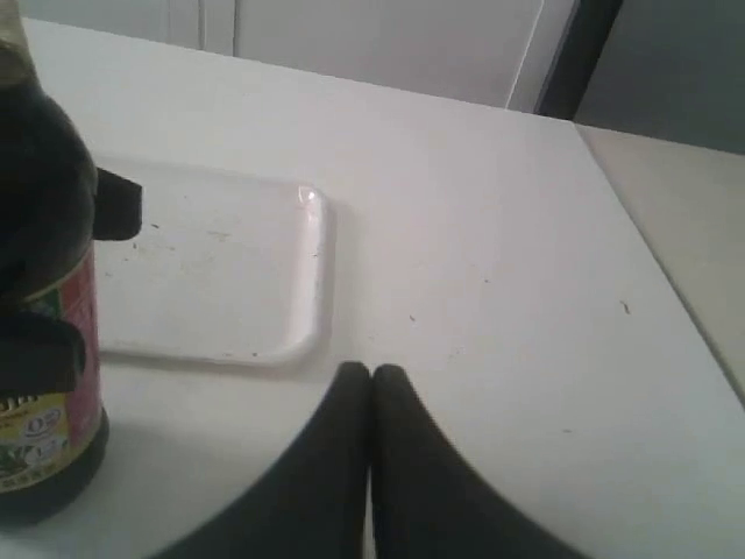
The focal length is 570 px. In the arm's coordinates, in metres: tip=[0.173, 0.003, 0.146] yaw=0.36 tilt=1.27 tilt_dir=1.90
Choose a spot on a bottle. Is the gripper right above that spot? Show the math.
Bottle: pixel (52, 416)
Spot straight below the gripper: below the image
Offset right in the image ≈ -0.098 m
Offset up in the image ≈ 0.047 m
Image right, in the arm's axes = (cos(yaw), sin(yaw)) = (cos(0.36), sin(0.36)) = (0.936, 0.352)
Image up, in the arm's axes = (-sin(yaw), cos(yaw)) = (-0.352, 0.936)
Move = offset right × image right + offset up × image up = -0.098 × (0.936, 0.352) + 0.047 × (-0.352, 0.936) = (-0.108, 0.009) m
Goal = tip + move = (0.173, 0.003) + (-0.108, 0.009) = (0.065, 0.012) m
Distance to move = √((-0.108)² + 0.009²) = 0.108 m
Lined up (within 0.02 m)? 0.108 ≥ 0.02, so no
